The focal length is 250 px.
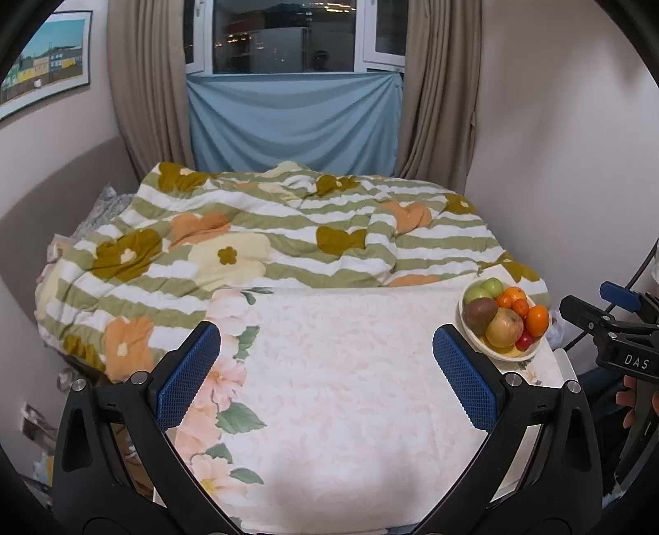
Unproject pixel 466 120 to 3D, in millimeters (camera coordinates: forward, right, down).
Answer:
(1146, 791, -746)

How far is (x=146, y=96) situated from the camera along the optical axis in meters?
0.933

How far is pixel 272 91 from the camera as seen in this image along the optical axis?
1.241 meters

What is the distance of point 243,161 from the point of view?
4.881 ft

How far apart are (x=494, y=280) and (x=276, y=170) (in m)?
1.149

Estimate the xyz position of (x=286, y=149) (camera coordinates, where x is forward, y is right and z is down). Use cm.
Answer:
(146.9, -25.3, -63.3)

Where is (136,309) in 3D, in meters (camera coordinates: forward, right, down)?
(0.606, -0.589, 0.177)

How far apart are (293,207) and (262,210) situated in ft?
0.511

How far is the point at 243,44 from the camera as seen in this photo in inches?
41.35

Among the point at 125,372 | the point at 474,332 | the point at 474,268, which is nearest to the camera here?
the point at 474,332

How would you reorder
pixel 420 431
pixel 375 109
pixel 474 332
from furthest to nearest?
1. pixel 375 109
2. pixel 474 332
3. pixel 420 431

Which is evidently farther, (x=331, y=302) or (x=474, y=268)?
(x=474, y=268)

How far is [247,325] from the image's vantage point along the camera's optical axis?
0.397 metres

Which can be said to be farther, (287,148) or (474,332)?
(287,148)

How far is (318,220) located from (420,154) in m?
0.822

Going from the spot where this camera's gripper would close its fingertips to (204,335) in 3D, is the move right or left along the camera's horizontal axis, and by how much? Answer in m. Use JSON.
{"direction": "left", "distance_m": 0.052}

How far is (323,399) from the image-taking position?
0.306 metres

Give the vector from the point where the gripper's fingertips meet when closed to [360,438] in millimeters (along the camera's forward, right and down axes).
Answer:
(130, 42, 205)

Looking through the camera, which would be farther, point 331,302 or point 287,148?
point 287,148

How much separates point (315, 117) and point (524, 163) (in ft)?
3.826

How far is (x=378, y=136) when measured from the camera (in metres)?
1.461

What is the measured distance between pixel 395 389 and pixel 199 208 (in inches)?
35.25

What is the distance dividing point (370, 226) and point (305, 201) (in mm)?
383

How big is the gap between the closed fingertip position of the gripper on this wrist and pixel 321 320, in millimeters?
294

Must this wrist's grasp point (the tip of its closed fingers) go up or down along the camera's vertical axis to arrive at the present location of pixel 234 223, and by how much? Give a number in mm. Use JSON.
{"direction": "up", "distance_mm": 144}

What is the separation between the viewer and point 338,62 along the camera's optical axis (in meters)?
1.171

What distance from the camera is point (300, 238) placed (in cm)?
84.6
